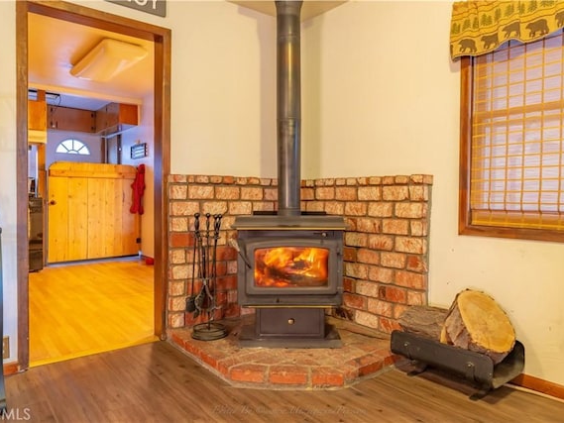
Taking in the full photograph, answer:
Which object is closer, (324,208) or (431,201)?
(431,201)

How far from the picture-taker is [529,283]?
212cm

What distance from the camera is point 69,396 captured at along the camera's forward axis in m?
2.03

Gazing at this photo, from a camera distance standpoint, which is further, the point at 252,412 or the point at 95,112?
the point at 95,112

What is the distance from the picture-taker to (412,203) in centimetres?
259

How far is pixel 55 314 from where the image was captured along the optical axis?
3431 mm

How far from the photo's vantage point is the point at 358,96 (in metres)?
3.00

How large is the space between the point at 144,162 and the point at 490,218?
5306 millimetres

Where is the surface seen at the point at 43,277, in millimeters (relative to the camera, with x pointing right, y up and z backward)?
(-2873, -799, -4961)

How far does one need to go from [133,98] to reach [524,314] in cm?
583

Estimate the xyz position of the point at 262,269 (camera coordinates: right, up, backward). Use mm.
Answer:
(-120, -357, -2494)

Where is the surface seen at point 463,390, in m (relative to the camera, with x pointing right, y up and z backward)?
(0.95, -0.94, -2.11)

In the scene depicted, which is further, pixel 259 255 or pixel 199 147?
pixel 199 147

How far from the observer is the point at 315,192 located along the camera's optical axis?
3.34 m

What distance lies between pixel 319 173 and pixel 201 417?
6.79 feet

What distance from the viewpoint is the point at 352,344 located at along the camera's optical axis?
255 cm

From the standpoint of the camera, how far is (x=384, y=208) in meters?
2.77

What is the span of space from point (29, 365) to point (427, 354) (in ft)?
7.36

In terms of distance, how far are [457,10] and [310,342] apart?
2149mm

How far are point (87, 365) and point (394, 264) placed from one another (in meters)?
1.99

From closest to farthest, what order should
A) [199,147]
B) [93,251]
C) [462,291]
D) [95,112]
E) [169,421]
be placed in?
[169,421], [462,291], [199,147], [93,251], [95,112]

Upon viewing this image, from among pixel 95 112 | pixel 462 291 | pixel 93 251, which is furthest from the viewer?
pixel 95 112

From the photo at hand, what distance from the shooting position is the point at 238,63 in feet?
10.4
